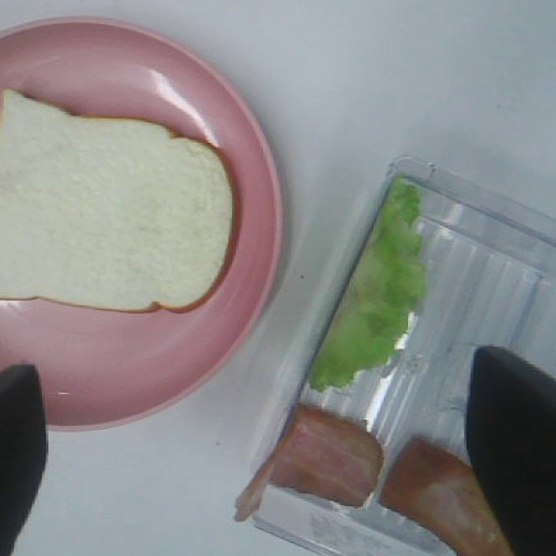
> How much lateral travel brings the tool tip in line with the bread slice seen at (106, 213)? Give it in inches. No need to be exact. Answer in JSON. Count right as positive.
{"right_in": -3}
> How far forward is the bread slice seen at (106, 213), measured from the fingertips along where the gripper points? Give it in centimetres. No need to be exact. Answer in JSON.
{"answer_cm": 21}
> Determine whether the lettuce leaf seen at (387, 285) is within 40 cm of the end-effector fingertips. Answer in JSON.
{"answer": true}
